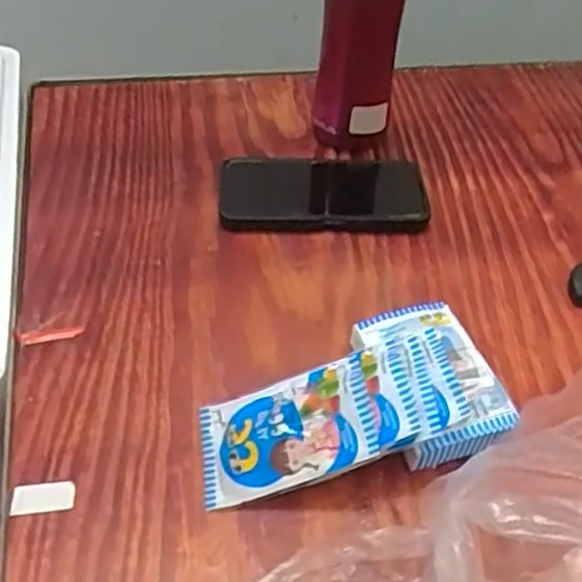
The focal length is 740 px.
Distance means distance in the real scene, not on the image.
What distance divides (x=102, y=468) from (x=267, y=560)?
0.110 meters

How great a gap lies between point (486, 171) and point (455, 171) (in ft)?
0.092

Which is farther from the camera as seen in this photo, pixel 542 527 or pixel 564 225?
pixel 564 225

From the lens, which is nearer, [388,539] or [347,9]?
[388,539]

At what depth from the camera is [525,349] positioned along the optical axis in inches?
20.17

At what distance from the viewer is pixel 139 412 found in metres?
0.461

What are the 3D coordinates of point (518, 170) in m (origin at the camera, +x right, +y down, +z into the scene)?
(0.205, -0.109, 0.656)

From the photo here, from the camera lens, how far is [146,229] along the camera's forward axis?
57.1cm

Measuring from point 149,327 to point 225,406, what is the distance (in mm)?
90

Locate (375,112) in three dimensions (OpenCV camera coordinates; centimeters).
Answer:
(7.3, -15.5, 64.1)

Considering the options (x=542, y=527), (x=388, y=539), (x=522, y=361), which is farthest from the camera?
(x=522, y=361)

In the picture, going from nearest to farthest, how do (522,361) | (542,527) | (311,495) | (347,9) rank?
1. (542,527)
2. (311,495)
3. (522,361)
4. (347,9)

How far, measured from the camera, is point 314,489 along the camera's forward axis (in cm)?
42.6

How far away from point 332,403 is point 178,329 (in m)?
0.139

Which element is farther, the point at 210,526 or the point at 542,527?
the point at 210,526

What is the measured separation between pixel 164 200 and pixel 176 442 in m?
0.225

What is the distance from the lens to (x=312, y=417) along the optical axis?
0.419 m

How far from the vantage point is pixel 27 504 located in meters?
0.417

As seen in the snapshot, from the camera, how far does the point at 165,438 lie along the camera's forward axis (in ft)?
1.473

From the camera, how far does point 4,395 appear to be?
18.55 inches

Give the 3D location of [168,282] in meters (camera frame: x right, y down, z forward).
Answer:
(-0.087, -0.006, 0.534)

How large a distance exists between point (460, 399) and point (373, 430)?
2.39 inches

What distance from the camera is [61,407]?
1.531ft
